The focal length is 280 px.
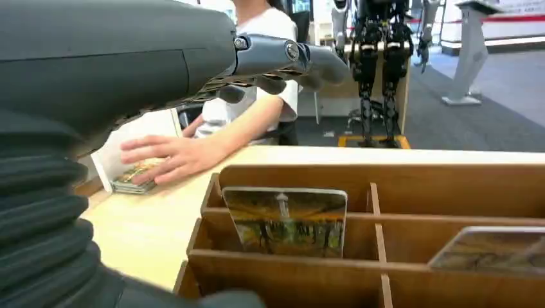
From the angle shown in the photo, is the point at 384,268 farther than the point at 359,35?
No

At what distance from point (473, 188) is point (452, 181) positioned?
0.013 meters

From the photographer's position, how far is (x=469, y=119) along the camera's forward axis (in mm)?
2434

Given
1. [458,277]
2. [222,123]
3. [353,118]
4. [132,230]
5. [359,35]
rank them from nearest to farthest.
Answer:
[458,277] < [132,230] < [222,123] < [359,35] < [353,118]

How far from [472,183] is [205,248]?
6.26 inches

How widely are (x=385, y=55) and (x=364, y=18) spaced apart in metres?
0.272

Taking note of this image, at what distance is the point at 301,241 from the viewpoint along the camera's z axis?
0.141 meters

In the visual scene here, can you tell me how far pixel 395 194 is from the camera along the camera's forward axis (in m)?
0.167

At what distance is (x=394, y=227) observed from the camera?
14.4cm

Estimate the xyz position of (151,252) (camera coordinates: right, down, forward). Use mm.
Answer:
(-140, 109, 306)

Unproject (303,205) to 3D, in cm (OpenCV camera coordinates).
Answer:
(1.2, 2.2, 12.1)

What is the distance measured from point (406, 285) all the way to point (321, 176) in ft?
0.235

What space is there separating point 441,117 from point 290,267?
2.881 metres

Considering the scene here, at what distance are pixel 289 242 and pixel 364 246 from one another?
4.3 cm

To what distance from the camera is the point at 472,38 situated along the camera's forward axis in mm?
2525

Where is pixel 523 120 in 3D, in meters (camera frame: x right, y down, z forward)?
(2.084, -0.299, 2.296)

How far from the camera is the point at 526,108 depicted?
252.9 cm

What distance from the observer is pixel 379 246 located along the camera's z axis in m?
0.135

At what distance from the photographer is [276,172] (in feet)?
0.562

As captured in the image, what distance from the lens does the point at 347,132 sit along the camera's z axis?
242.0 centimetres

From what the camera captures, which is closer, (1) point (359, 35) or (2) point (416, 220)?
(2) point (416, 220)

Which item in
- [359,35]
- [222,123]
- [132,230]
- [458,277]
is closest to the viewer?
[458,277]

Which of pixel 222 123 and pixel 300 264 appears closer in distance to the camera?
pixel 300 264
